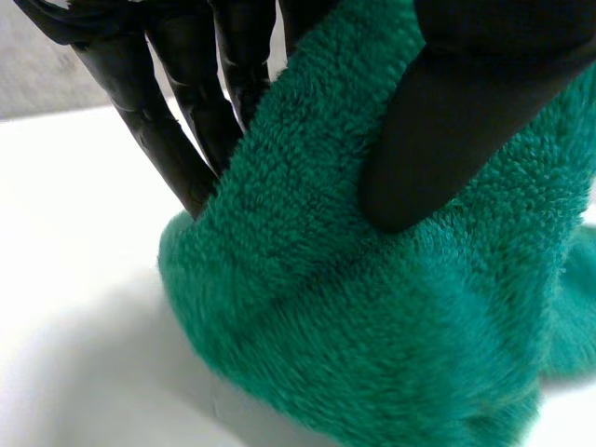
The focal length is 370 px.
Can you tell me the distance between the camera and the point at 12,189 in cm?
31.9

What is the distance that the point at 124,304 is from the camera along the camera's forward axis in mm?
216

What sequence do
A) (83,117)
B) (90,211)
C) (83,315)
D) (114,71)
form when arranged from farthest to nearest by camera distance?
(83,117) → (90,211) → (83,315) → (114,71)

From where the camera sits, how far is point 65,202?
301 millimetres

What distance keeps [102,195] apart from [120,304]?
13.9 cm

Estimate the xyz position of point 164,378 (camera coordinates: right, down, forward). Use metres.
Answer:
(-0.069, 0.078, 0.186)

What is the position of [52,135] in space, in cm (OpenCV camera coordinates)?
(-31.1, -11.5, 45.7)

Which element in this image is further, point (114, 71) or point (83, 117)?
point (83, 117)

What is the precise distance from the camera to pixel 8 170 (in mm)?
355

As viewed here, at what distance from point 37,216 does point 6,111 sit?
1.154 ft

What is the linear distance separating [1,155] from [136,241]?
0.259 metres

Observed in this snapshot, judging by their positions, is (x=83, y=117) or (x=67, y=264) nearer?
(x=67, y=264)

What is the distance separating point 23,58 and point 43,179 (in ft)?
0.968

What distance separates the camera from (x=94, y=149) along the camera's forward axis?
0.414 m

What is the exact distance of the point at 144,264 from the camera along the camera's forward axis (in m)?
0.240

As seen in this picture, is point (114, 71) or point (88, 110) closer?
point (114, 71)

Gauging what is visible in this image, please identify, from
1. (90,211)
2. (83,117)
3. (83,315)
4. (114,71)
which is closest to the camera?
(114,71)

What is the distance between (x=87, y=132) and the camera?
473 mm

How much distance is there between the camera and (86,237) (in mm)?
258

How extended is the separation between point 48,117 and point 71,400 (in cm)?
51.2

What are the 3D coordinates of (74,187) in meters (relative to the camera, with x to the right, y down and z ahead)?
(-0.202, -0.035, 0.326)

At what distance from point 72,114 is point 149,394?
534 millimetres

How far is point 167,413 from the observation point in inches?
6.81
